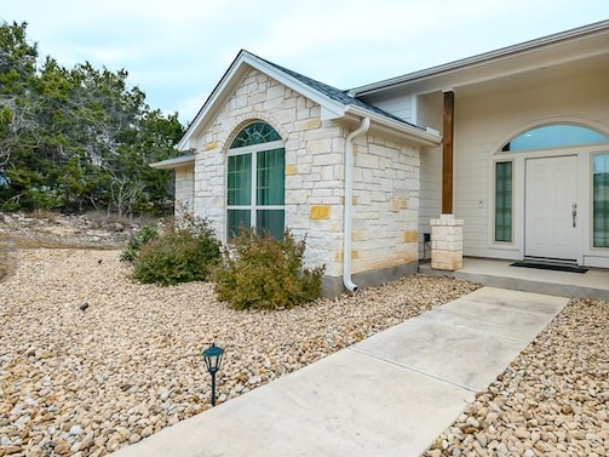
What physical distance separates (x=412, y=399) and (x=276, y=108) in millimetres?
4985

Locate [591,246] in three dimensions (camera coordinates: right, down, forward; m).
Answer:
(5.46, 0.34, 6.22)

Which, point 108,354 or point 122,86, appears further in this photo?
point 122,86

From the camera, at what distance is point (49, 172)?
552 inches

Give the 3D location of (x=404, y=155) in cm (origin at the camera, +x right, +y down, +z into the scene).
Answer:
(190, -137, 637)

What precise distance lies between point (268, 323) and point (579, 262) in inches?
241

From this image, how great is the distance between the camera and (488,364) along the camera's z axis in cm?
294

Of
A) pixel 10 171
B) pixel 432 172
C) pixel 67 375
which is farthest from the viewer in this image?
pixel 10 171

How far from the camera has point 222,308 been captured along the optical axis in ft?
15.9

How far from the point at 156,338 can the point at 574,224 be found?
7.35 m

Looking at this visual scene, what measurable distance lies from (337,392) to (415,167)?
5108mm

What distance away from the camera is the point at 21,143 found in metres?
13.6

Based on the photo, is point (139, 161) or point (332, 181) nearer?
point (332, 181)

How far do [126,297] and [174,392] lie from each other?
10.7ft

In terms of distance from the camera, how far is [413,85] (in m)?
6.80

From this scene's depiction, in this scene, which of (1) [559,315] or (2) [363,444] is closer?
(2) [363,444]

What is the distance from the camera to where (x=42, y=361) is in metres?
3.28

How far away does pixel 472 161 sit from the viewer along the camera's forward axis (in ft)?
24.9

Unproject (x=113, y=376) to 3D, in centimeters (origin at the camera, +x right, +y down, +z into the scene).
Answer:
(-156, 121, 299)

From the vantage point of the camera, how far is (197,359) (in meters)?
3.24

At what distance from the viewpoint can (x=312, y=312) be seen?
182 inches

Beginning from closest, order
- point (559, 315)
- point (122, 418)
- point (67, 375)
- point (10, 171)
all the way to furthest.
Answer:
point (122, 418)
point (67, 375)
point (559, 315)
point (10, 171)

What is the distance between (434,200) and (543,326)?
4.25 m
